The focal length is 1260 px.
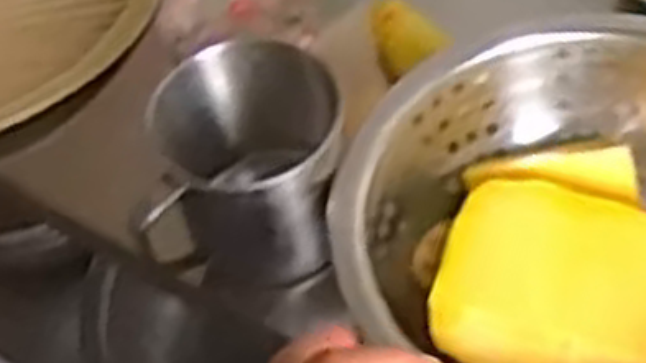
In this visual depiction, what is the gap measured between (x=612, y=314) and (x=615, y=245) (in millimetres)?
36

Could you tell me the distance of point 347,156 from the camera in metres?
0.673

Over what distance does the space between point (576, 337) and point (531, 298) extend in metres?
0.028

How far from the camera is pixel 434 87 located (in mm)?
704

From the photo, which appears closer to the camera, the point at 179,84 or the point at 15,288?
the point at 179,84

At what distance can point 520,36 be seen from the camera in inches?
28.79

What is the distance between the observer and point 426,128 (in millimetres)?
709

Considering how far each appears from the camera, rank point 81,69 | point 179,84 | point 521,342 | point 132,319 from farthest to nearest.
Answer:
point 132,319 → point 81,69 → point 179,84 → point 521,342

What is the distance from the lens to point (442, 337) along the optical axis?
23.99 inches

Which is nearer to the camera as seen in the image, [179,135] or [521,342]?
[521,342]

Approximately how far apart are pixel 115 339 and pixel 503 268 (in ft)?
1.938

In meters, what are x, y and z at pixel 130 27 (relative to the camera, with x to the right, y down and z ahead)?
(-0.126, -0.102, 0.842)

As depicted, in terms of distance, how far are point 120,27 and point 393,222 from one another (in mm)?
260

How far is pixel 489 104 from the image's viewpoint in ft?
2.376

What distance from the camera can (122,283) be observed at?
1101 mm

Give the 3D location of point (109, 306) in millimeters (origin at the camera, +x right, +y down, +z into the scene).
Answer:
(-184, 108, 1114)

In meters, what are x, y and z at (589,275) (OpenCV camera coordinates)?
(0.130, 0.046, 0.609)

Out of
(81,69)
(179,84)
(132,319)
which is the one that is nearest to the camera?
(179,84)

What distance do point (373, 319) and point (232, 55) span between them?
0.176 meters

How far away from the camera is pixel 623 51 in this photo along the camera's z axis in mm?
707

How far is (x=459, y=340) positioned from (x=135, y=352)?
22.96 inches

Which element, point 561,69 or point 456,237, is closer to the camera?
point 456,237

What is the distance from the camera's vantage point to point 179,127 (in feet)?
2.337
